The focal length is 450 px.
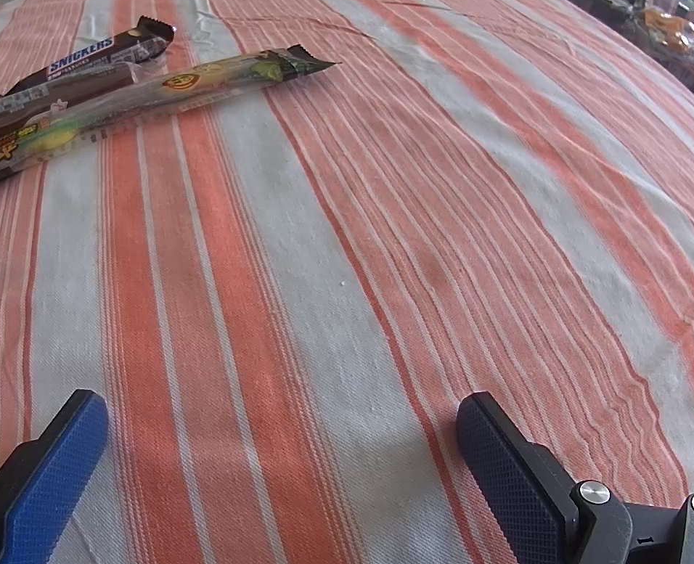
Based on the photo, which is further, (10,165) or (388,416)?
(10,165)

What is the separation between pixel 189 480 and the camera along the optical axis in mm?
101

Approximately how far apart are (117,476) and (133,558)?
0.075 ft

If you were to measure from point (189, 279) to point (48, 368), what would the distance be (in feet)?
0.177

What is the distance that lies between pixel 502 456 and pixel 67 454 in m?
0.097

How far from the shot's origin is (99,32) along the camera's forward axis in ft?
0.822

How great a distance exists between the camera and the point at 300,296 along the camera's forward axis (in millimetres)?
138

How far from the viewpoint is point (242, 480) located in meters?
0.103

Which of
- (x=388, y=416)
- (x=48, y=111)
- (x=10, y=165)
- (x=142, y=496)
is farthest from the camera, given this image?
(x=48, y=111)

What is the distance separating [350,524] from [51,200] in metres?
0.161

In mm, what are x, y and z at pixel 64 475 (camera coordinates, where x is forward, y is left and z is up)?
(77, 60, -44)

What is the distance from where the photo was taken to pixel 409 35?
0.266 meters

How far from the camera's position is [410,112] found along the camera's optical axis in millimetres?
206

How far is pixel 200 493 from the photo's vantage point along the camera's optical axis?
0.100 m

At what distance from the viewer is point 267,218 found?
0.156m

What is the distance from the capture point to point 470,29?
0.948ft

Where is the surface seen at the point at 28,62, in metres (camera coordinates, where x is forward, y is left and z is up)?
(0.225, 0.215, 0.155)

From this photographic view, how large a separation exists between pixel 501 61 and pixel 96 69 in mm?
247

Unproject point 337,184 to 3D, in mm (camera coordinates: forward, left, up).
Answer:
(169, 3, 37)

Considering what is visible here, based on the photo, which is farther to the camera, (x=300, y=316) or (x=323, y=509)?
(x=300, y=316)

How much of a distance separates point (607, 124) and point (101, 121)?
0.926ft

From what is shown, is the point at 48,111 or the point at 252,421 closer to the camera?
the point at 252,421

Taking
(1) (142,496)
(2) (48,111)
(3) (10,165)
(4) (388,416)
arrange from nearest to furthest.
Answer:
(1) (142,496)
(4) (388,416)
(3) (10,165)
(2) (48,111)
